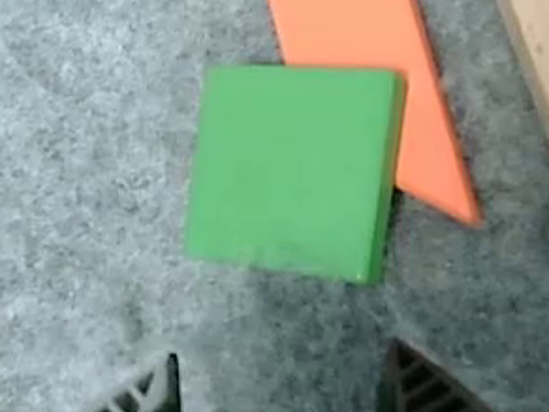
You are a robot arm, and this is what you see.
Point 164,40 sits 6.6 inches from the camera.
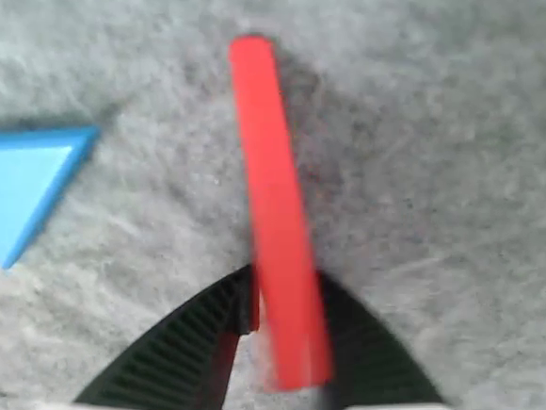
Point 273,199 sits 3.8 inches from the camera.
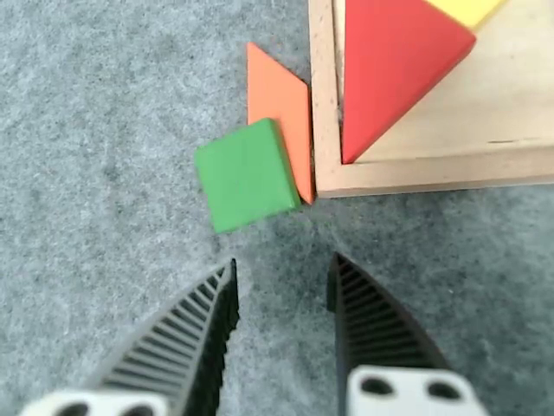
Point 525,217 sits 5.2 inches from the camera.
